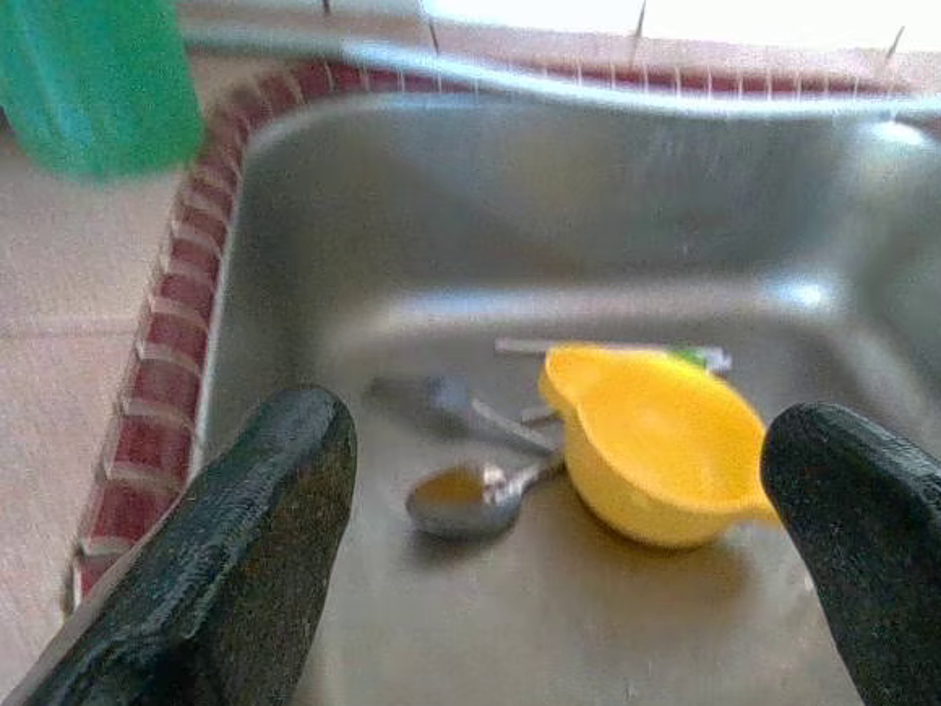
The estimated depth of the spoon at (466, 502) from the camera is 31.8 cm.
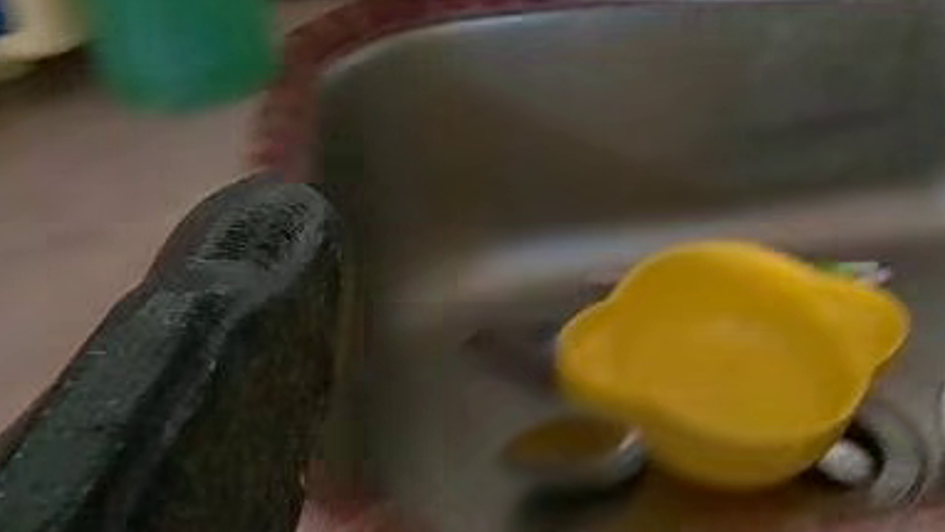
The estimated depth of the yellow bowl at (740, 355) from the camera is 41.6 cm.
